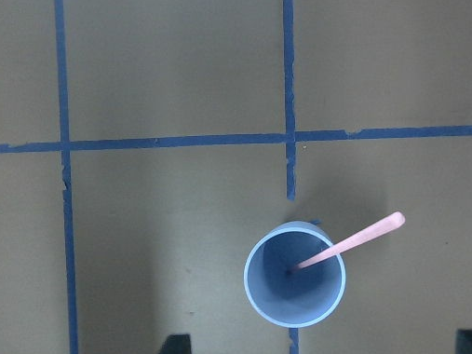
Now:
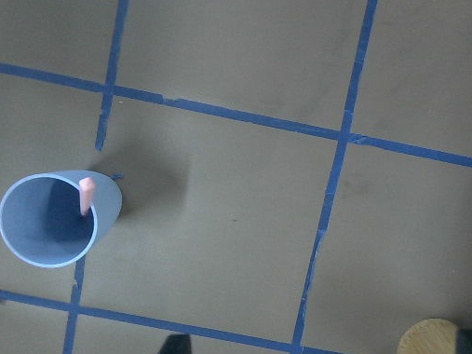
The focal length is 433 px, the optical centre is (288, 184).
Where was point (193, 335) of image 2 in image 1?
out of view
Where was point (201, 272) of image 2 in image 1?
[421, 306]
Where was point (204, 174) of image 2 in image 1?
[403, 201]
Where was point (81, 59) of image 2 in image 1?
[258, 114]
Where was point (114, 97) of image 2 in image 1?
[297, 143]
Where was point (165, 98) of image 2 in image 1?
[348, 132]
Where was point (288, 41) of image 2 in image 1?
[463, 44]
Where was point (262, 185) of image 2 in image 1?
[469, 199]
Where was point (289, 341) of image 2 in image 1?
out of view
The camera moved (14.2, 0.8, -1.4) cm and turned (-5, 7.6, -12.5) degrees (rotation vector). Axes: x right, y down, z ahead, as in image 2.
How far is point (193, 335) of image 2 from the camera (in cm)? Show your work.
Same point in image 1: out of view, so can't triangulate
Estimated depth: about 47.5 cm
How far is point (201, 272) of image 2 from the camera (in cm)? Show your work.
Same point in image 1: (421, 306)
Lens distortion: small
Without the rotation = (421, 306) rotated by (5, -7.6, 12.5) degrees = (335, 282)
Parallax in x = 335 - 201 = 134 px
Pixels from centre = 335 - 288 = 47 px
Depth = (focal length * move right - pixels from centre * move ahead) / parallax = (433 * 14.2 - 47 * (-1.4)) / 134 = (6148.6 - (-65.8)) / 134 = 6214.4 / 134 = 46.4 cm
